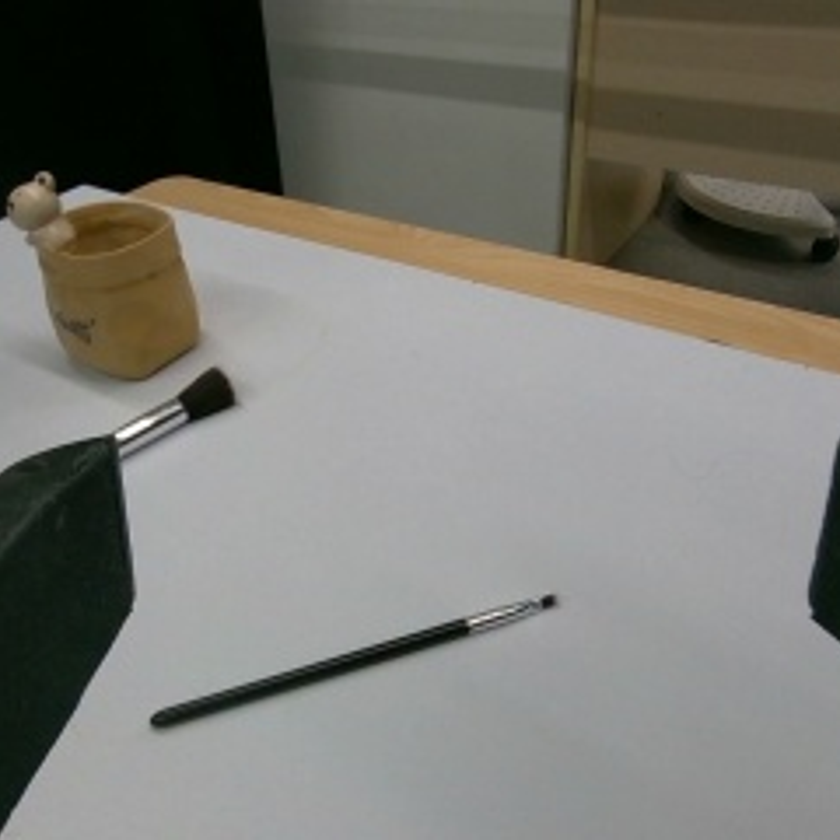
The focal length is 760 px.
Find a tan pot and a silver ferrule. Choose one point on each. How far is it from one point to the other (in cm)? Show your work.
Tan pot: pixel (120, 302), depth ~ 39.4 cm
Silver ferrule: pixel (162, 418), depth ~ 37.7 cm
Difference across the image ~ 6.6 cm
Depth difference = 39.4 - 37.7 = 1.7 cm
Distance = sqrt(difference across the image**2 + depth difference**2) = sqrt(6.6**2 + 1.7**2) = 6.8 cm
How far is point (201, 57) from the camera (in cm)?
147.2
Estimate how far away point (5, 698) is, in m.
0.068
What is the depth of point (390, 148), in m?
1.665
